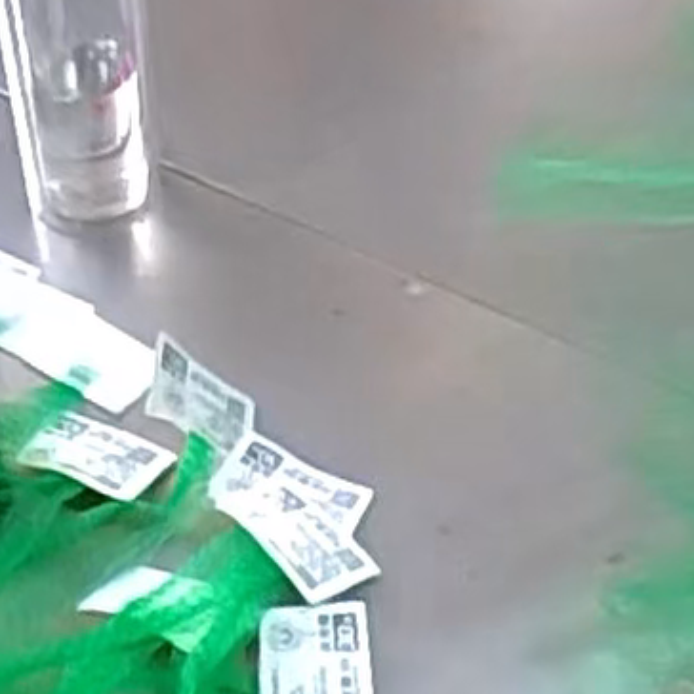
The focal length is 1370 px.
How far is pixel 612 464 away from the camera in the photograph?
59.9 centimetres

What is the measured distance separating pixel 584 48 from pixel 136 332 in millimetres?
328

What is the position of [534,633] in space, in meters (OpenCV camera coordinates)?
(0.072, 0.111, 0.537)

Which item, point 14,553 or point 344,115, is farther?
point 344,115

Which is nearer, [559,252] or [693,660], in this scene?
[693,660]

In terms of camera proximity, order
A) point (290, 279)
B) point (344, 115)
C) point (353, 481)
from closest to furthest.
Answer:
1. point (353, 481)
2. point (290, 279)
3. point (344, 115)

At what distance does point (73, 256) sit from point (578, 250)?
0.783 ft

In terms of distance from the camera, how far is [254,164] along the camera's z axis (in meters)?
0.711

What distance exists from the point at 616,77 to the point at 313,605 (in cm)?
41.4

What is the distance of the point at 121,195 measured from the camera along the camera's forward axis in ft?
2.249

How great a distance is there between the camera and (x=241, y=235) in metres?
0.687

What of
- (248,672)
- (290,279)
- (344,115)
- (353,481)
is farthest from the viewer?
(344,115)

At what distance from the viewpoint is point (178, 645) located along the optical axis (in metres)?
0.497

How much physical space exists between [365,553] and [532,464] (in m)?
0.092

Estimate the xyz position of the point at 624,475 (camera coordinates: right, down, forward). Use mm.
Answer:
(116, 55, 594)

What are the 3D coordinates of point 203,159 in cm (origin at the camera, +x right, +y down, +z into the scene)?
(-7.4, -9.5, 70.2)

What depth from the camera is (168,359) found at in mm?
575

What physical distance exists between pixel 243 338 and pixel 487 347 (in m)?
0.112

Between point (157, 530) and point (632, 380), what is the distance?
0.220m

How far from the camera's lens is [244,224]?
27.23 inches

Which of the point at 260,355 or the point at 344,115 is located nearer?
the point at 260,355

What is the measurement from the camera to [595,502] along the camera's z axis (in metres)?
0.584

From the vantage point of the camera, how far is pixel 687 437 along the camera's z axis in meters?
0.609
